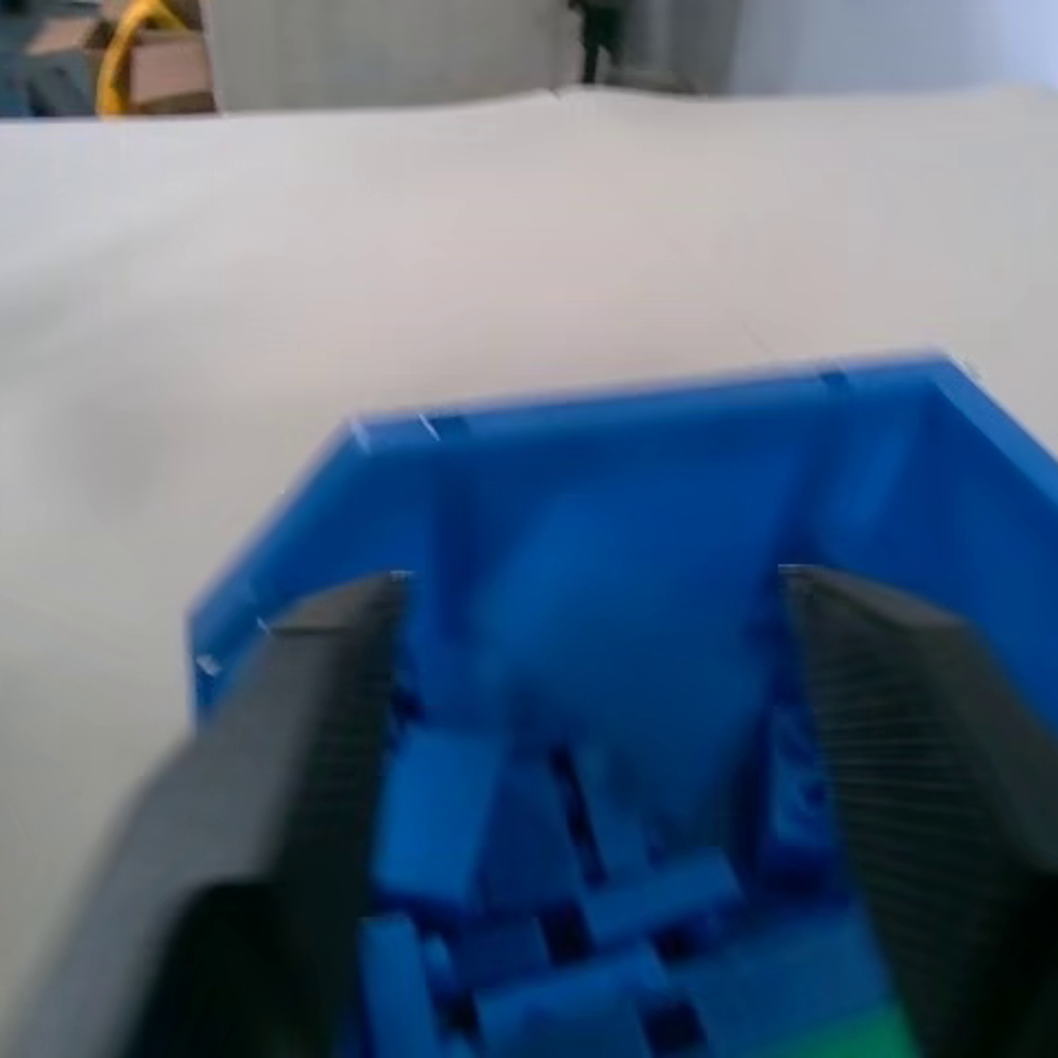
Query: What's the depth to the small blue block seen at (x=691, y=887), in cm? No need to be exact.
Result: The depth is 18 centimetres.
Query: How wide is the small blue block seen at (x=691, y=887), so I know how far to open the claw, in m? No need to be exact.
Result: Something like 0.01 metres.
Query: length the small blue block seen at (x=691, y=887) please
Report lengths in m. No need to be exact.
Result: Probably 0.03 metres.
